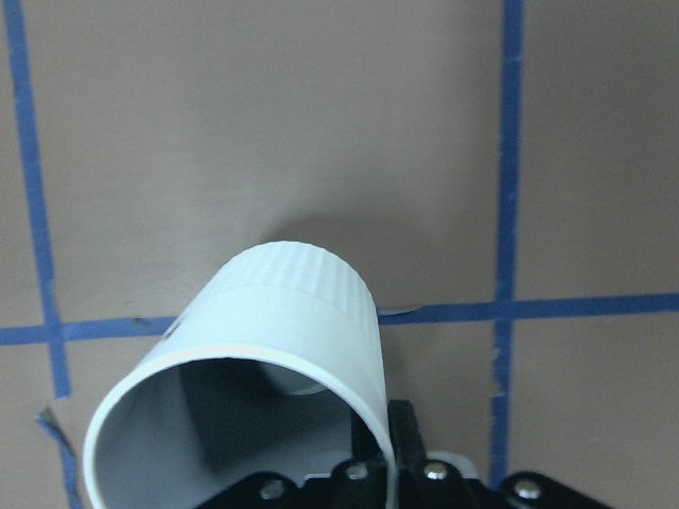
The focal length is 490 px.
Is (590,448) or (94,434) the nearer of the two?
(94,434)

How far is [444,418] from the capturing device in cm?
26.7

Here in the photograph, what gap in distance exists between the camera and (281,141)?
0.816 feet

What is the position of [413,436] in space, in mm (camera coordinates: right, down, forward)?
(19, 50, 134)

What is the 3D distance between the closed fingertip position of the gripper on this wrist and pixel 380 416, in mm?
33

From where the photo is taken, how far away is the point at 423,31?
0.24 m

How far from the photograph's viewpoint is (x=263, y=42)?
24.2cm

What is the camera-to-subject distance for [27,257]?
0.26m

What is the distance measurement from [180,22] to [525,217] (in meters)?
0.20

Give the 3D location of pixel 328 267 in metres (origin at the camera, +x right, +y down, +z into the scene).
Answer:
(-0.006, 0.005, 0.185)

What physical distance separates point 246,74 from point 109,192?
3.69 inches

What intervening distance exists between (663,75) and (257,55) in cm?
19.9

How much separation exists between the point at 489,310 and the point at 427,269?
3.9 cm

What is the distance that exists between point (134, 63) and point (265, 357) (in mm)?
191

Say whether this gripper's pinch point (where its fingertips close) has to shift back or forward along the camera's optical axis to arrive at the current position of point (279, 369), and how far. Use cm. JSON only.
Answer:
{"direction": "forward", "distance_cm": 7.3}

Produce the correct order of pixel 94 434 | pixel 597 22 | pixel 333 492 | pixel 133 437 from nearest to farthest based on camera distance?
pixel 333 492
pixel 94 434
pixel 133 437
pixel 597 22

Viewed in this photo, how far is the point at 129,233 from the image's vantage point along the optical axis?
0.26 metres

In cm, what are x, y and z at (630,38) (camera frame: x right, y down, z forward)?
(13.9, -10.4, 23.6)

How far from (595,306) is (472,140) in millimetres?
108

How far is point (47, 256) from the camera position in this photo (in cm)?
26.2

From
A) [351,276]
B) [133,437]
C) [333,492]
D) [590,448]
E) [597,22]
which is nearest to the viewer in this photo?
[333,492]

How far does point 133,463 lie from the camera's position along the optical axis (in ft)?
0.49

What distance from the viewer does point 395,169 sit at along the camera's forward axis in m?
0.25

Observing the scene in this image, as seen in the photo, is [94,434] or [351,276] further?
[351,276]

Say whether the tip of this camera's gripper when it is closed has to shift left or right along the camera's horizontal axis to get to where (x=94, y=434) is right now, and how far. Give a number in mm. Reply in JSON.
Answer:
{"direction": "left", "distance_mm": 78}

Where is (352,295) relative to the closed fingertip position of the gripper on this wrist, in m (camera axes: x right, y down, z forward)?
(-0.009, -0.043, 0.019)

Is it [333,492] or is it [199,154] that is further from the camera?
[199,154]
